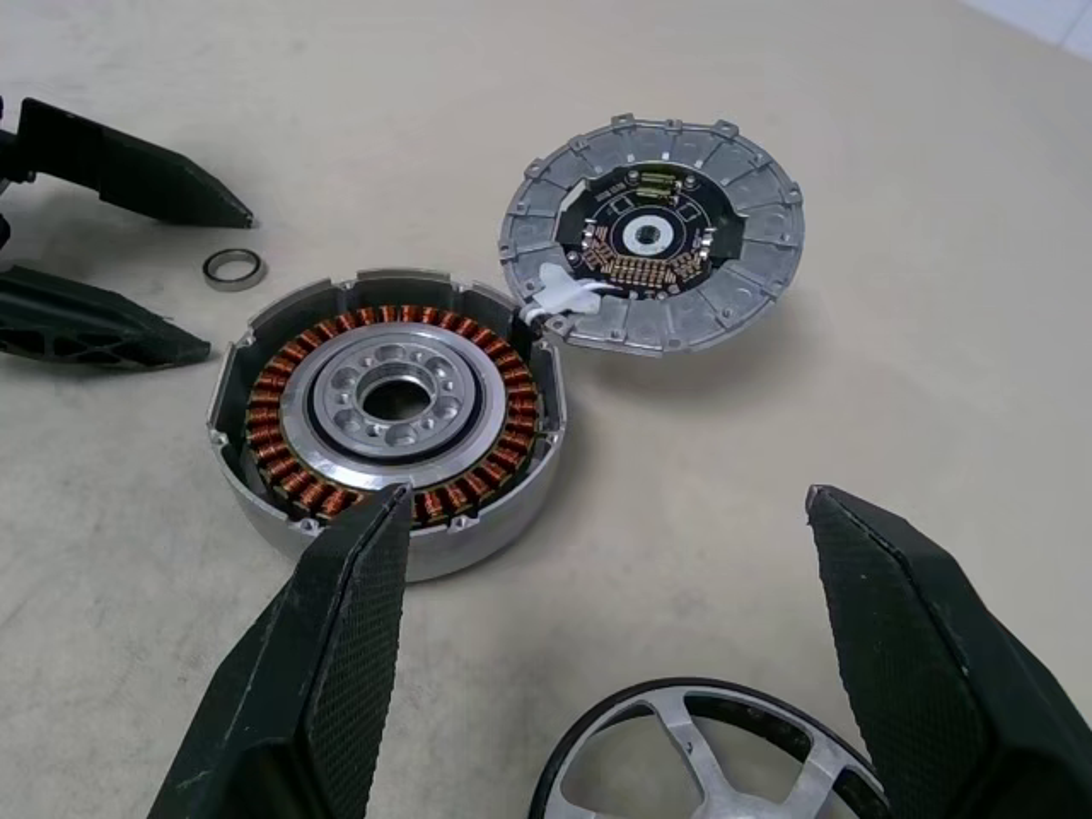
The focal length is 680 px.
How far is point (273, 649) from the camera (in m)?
0.07
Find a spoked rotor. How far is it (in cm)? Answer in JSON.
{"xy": [708, 760], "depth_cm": 13.4}
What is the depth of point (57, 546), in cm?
16.8
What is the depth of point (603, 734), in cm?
15.1
